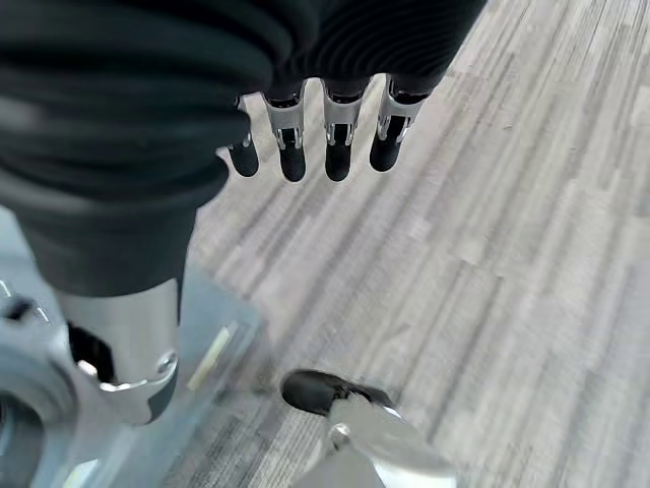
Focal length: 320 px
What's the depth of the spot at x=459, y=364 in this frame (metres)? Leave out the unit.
0.557
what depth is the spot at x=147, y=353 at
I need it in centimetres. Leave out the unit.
6.6
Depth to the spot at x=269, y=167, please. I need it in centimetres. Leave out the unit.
72.8
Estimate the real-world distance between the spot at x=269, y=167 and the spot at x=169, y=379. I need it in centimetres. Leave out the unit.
69.5
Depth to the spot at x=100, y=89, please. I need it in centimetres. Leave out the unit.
4.0
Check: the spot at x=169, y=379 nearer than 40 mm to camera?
no
